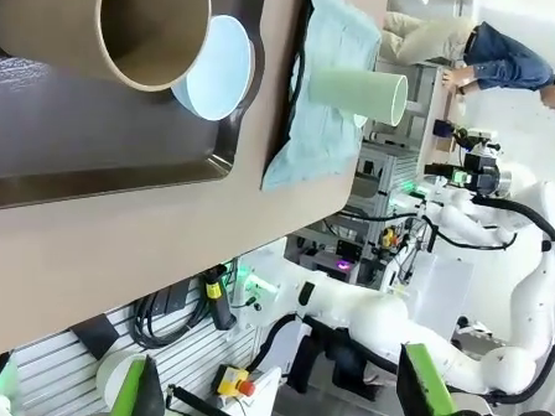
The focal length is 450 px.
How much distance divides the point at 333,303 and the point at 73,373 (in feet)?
1.941

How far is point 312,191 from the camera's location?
0.947m

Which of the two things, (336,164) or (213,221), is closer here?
(213,221)

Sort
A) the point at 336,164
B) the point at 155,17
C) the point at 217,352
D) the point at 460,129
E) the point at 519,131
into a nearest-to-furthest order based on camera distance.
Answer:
the point at 155,17, the point at 336,164, the point at 217,352, the point at 460,129, the point at 519,131

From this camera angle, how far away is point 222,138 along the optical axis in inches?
22.91

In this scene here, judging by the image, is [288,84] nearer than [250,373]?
Yes

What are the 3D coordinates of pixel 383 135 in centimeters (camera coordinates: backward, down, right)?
(-443.6, -73.1, 107.8)

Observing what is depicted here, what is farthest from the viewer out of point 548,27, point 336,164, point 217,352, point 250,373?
point 548,27

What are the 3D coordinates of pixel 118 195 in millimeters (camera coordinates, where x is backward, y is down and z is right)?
(-459, -14, -170)

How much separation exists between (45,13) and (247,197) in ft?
1.665

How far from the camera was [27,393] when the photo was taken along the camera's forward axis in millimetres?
573

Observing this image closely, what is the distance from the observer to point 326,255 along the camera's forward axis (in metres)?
3.532

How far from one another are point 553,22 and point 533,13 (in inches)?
7.54

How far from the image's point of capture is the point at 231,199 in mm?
665

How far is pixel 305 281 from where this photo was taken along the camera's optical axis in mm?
1053

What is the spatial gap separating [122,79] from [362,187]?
2.906 m

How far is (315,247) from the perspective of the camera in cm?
357.1

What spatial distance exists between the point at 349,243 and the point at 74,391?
202.7 centimetres

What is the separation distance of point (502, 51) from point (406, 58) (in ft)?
2.124

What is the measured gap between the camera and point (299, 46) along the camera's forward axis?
26.72 inches

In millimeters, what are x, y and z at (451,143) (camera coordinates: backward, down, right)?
(-2463, -374, 1014)

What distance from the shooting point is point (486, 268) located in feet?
13.266

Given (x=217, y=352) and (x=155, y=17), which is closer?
(x=155, y=17)
